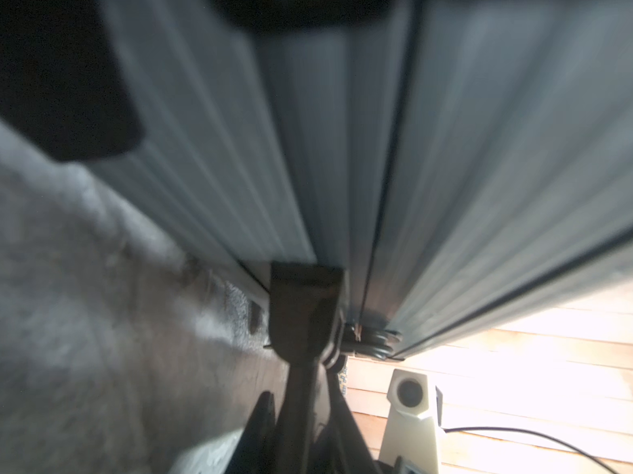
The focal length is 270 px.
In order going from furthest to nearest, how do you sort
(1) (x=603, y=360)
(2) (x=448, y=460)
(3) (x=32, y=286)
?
(1) (x=603, y=360) → (2) (x=448, y=460) → (3) (x=32, y=286)

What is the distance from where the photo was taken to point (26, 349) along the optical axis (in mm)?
37

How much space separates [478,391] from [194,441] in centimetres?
80.1

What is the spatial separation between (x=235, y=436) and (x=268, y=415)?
58mm

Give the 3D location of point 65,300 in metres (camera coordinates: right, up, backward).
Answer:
(-0.042, -0.010, -0.043)

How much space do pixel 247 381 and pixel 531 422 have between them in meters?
0.821

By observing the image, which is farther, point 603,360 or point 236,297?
point 603,360

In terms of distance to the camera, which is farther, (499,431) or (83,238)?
(499,431)

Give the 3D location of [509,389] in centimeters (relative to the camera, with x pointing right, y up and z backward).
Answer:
(46.9, -35.0, -68.5)

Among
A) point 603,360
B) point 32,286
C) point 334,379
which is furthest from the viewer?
point 603,360

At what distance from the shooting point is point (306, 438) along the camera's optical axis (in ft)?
0.203

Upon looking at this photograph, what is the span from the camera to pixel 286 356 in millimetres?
72

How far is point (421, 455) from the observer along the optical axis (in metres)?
0.205

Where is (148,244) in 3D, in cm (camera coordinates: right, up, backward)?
(-3.9, -0.2, -6.1)

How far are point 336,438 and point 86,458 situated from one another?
5.4 centimetres

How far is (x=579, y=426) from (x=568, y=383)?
84 millimetres

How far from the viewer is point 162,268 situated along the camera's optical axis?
0.215 ft

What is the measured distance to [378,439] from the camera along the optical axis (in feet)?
2.138

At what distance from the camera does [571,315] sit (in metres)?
0.753

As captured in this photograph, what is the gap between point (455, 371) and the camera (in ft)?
2.328

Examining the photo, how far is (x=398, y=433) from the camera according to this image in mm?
219

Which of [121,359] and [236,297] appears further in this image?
[236,297]

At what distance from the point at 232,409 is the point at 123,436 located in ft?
0.201
